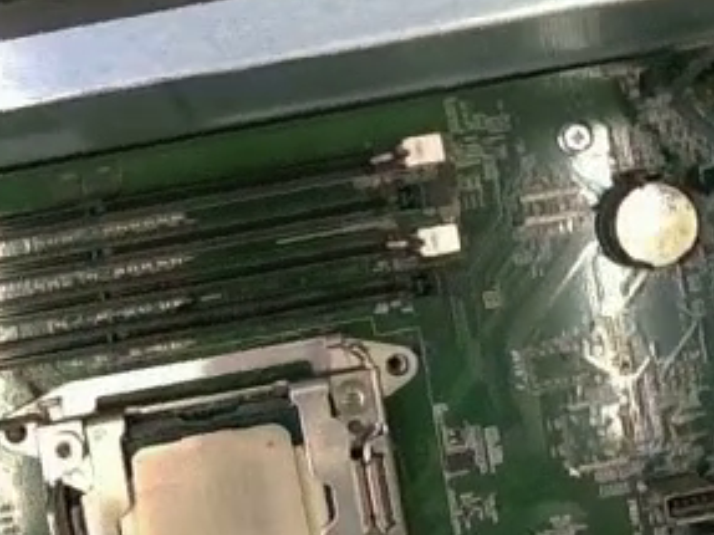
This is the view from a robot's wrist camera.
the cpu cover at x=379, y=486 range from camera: 23.9 cm
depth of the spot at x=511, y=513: 24.9 cm
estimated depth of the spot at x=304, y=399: 23.5 cm
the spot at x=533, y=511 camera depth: 25.0 cm
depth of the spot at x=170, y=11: 8.8 cm
